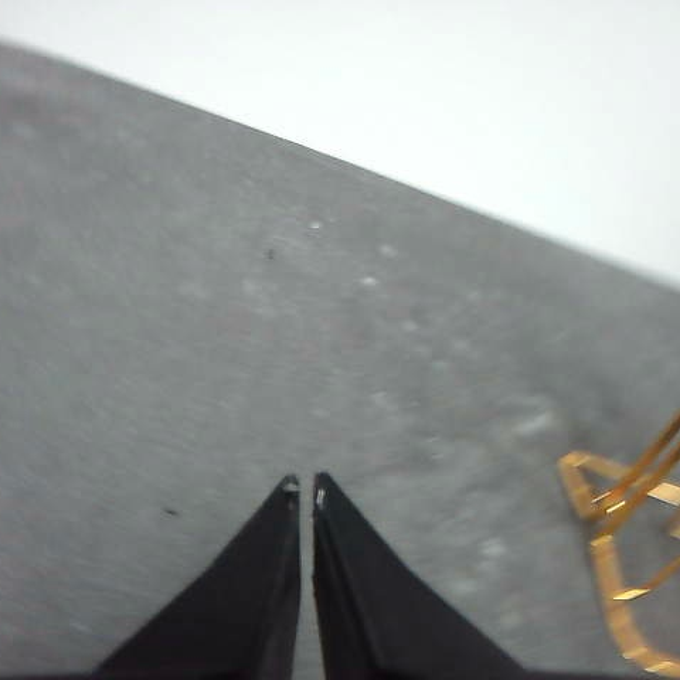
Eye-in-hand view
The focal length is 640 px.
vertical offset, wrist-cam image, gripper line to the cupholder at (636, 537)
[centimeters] 15 down
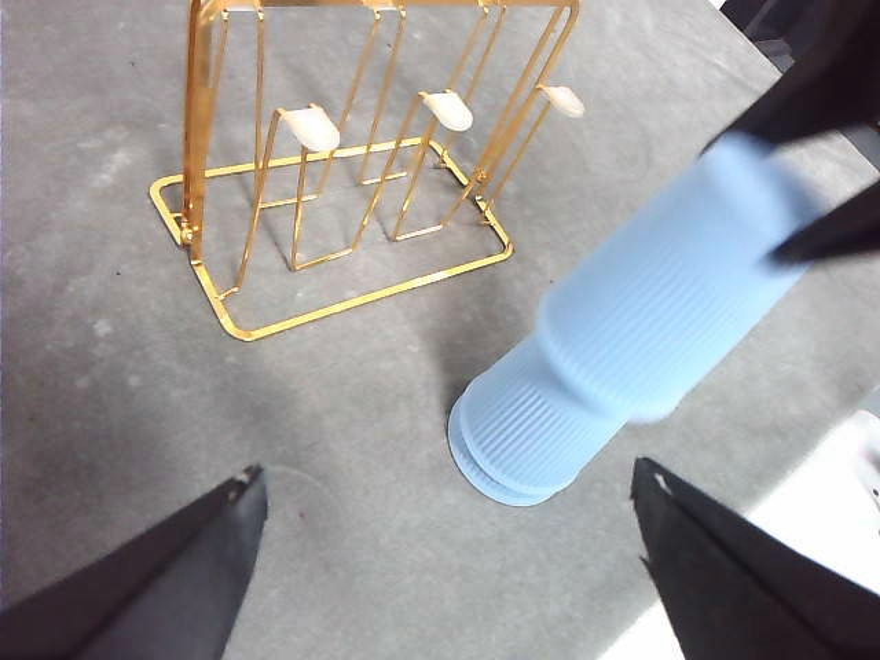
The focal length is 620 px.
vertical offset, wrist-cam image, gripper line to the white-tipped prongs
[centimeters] 7 up
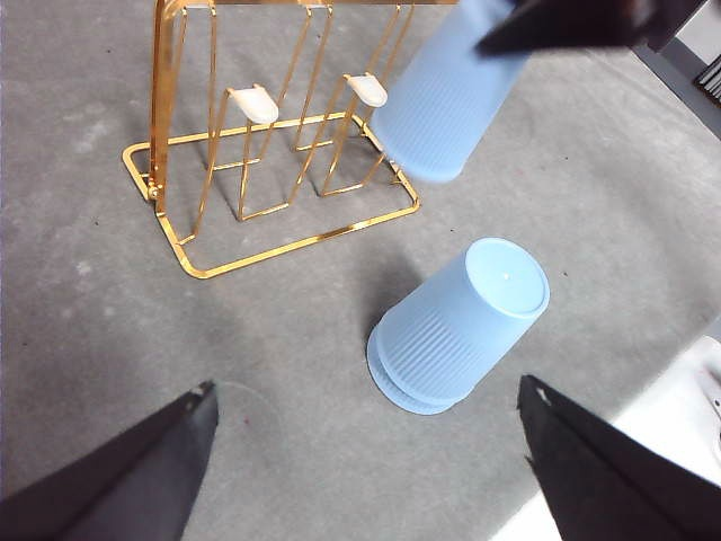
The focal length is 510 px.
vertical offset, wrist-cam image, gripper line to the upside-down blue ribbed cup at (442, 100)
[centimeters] 6 up
